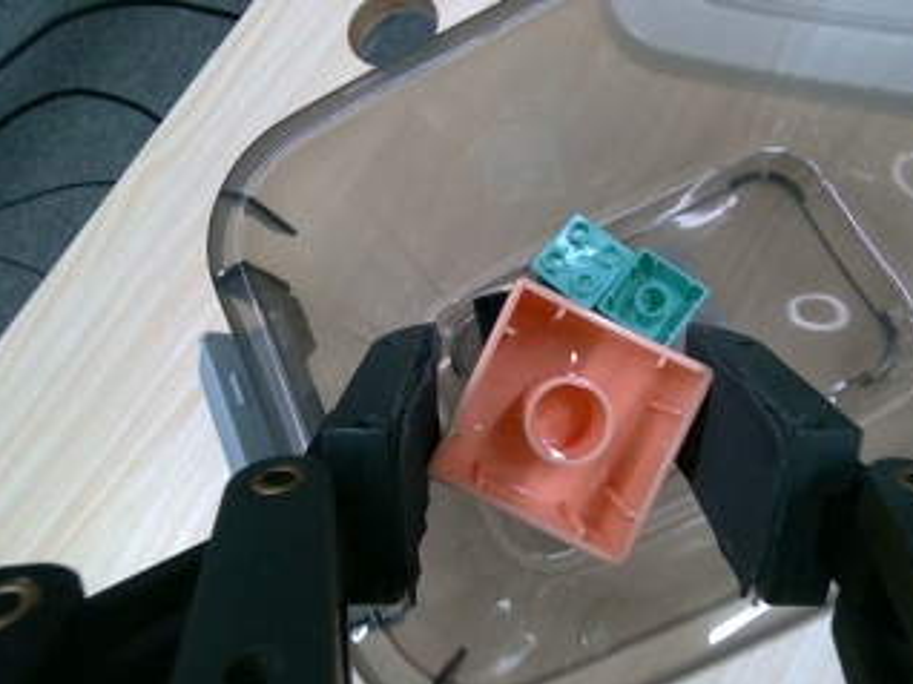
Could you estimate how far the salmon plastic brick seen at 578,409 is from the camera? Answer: ~10 centimetres.
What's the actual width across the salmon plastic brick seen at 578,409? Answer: ~3 centimetres.
